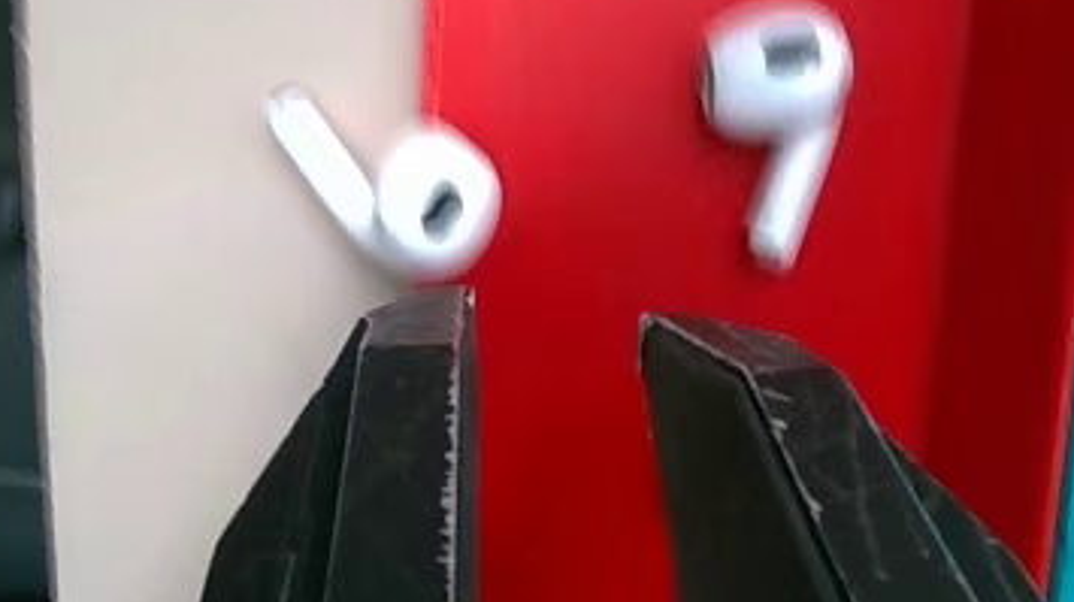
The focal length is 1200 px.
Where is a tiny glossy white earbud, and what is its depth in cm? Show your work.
Position in the image: (422, 222)
Edge pixels: (301, 170), (498, 218)
Size in the image = √((498 - 301)² + (218 - 170)²) = 203 px
True size ≈ 2.6 cm
Distance = focal length × true size / size in the image = 1200 × 2.6 / 203 = 15.4 cm
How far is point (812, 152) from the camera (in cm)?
14.9
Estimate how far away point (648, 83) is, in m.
0.15
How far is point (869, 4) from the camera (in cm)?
15.5
